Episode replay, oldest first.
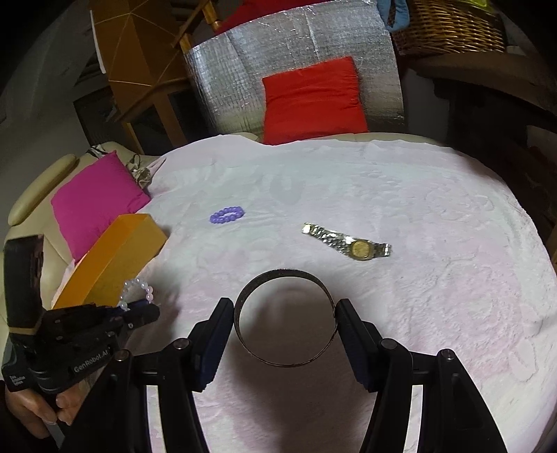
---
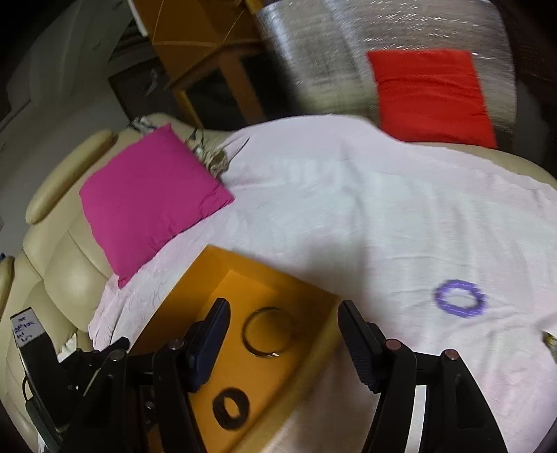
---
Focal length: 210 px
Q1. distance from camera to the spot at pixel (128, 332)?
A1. 32.5 centimetres.

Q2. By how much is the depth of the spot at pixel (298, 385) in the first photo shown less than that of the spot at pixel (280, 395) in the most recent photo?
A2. 3.1 centimetres.

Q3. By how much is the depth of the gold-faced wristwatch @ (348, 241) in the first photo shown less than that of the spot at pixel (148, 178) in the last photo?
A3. 22.0 centimetres.

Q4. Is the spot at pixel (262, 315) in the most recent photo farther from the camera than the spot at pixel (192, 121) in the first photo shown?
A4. No.

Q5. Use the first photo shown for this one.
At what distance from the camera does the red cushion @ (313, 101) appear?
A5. 66.6 centimetres.

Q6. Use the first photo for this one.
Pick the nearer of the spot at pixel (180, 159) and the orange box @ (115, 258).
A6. The orange box @ (115, 258).

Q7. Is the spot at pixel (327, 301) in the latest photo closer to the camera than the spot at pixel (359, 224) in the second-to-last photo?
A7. Yes.

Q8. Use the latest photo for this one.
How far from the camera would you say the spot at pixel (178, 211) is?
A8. 46.7 centimetres.

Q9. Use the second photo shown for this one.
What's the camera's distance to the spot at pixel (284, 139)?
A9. 52.2 centimetres.

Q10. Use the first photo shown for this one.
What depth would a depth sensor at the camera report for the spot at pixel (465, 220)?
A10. 20.1 centimetres.

